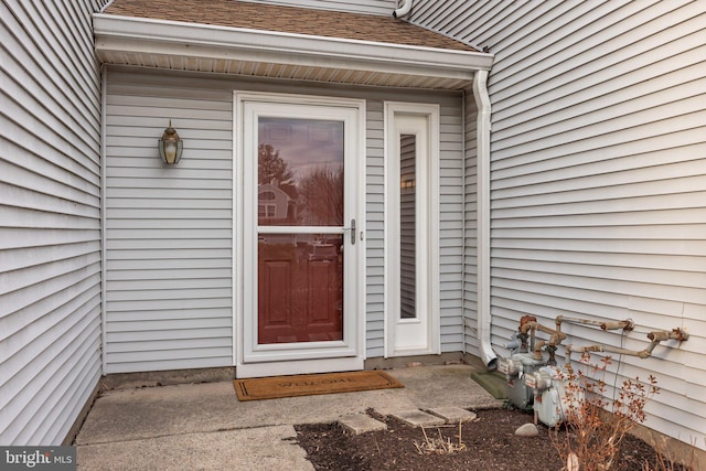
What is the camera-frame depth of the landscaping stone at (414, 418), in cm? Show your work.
Edges: (395, 418), (442, 418)
Real size across the view ≈ 27.3 cm
Size in the image = 442 − 395 = 47 px
Focal length ≈ 530 px
Distance from the camera = focal length × real size ÷ size in the image = 530 × 27.3 ÷ 47 = 307.9 cm
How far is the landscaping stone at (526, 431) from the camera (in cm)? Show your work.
Edges: (514, 431), (539, 431)
Real size across the view ≈ 13.1 cm
Size in the image = 539 − 514 = 25 px
Distance from the camera = focal length × real size ÷ size in the image = 530 × 13.1 ÷ 25 = 277.7 cm
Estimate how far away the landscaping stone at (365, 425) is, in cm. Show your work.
Edges: (338, 420), (386, 427)
Real size across the view ≈ 27.7 cm
Size in the image = √((386 − 338)² + (427 − 420)²) = 49 px
Distance from the camera = focal length × real size ÷ size in the image = 530 × 27.7 ÷ 49 = 299.6 cm
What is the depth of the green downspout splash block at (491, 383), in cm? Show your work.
Edges: (475, 371), (507, 398)
Real size across the view ≈ 29.5 cm
Size in the image = √((507 − 475)² + (398 − 371)²) = 42 px
Distance from the camera = focal length × real size ÷ size in the image = 530 × 29.5 ÷ 42 = 372.3 cm
